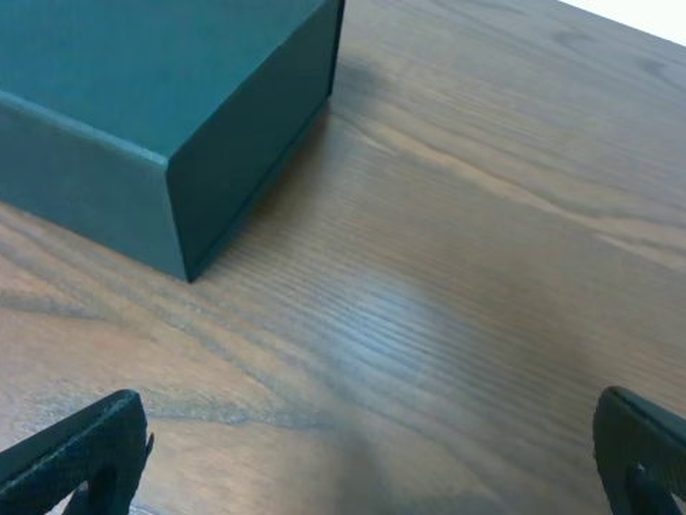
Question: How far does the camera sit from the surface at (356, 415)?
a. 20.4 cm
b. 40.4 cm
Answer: a

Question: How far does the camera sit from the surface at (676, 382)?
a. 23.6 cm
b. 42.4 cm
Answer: a

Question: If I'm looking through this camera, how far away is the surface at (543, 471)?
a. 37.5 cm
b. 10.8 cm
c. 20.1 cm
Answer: c

